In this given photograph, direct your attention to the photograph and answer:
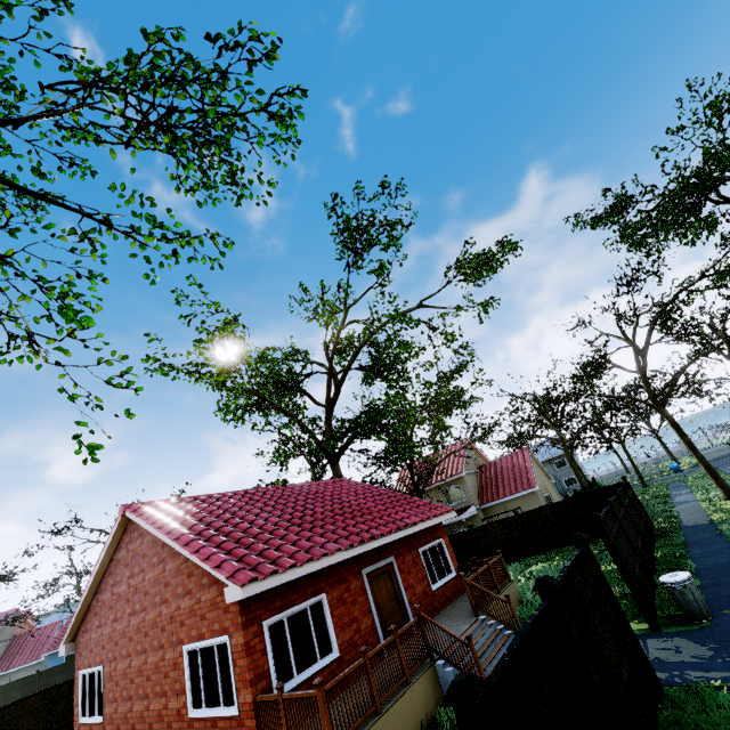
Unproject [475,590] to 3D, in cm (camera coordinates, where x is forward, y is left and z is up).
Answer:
(1163, -351, -718)

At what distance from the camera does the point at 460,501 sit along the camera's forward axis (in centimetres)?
3253

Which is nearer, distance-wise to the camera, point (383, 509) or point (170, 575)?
point (170, 575)

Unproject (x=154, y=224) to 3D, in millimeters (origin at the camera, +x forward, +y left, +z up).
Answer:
(11273, 6500, 4351)

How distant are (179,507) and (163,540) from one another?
2.21 meters

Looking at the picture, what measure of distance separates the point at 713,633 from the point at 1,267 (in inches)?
807

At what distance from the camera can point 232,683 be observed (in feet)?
25.4

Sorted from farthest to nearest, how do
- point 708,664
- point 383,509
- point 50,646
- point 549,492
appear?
point 50,646 → point 549,492 → point 383,509 → point 708,664

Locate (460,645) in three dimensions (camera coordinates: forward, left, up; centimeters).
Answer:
(932, -243, -715)

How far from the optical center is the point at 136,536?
11.4m

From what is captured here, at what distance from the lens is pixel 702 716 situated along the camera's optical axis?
5.43 metres

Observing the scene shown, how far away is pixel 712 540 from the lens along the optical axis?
13.5 m

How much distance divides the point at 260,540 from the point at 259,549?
79cm

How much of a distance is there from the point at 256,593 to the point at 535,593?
10619 mm

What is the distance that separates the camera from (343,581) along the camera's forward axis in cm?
1036

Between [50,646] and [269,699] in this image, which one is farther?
[50,646]

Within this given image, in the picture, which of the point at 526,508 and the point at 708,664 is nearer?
the point at 708,664

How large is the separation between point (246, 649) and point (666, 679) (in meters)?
8.01

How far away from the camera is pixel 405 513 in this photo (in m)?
13.9

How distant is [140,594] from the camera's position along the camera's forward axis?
1061 cm

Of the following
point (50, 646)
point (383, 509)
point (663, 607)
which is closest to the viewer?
point (663, 607)

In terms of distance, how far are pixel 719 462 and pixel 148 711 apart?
4901cm

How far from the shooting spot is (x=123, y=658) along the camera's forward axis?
10.6 meters
